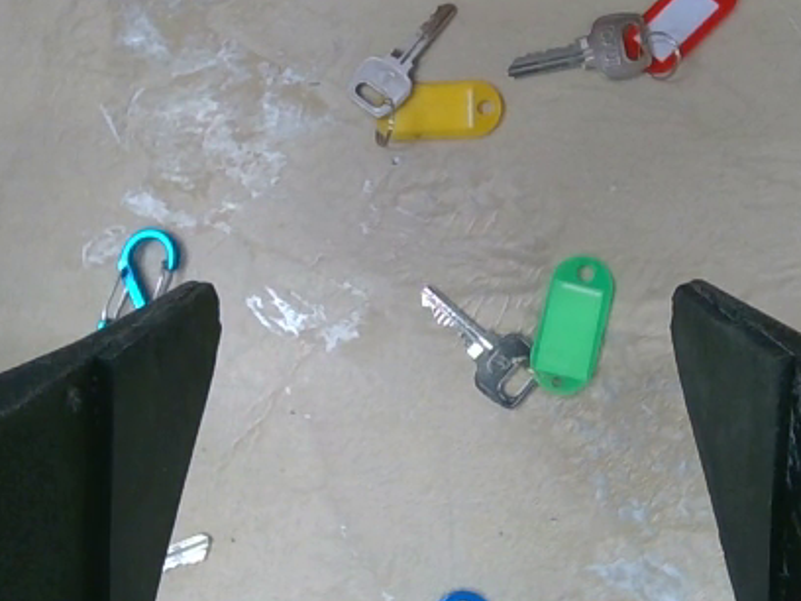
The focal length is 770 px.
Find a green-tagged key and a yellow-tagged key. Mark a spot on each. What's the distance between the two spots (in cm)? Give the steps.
Green-tagged key: pixel (564, 352), depth ~ 26.8 cm
Yellow-tagged key: pixel (442, 109), depth ~ 29.1 cm
Offset across the image ~ 9.7 cm
Depth offset = 29.1 - 26.8 = 2.3 cm
Distance = sqrt(offset across the image**2 + depth offset**2) = sqrt(9.7**2 + 2.3**2) = 10.0 cm
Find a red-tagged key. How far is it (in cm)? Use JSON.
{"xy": [699, 0], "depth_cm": 28.3}
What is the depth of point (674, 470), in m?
0.26
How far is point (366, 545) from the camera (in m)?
0.27
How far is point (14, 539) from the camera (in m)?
0.08
